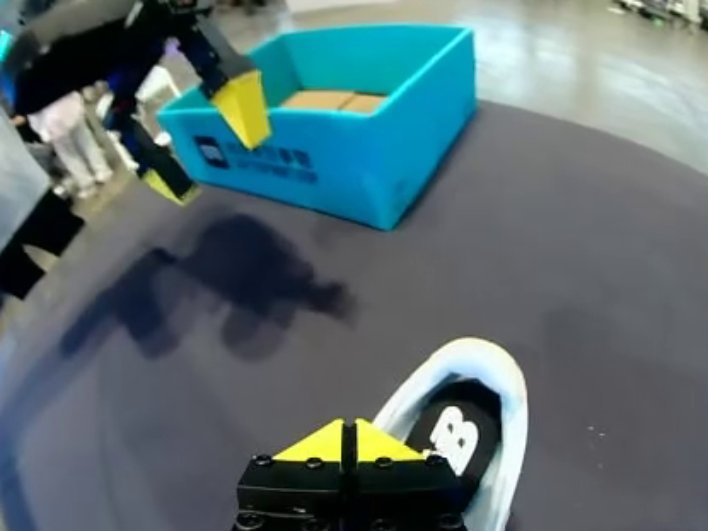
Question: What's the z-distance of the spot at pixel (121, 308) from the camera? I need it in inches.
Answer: 16.0 in

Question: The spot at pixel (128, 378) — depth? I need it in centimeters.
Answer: 33.4 cm

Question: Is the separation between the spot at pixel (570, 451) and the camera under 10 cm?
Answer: Nope

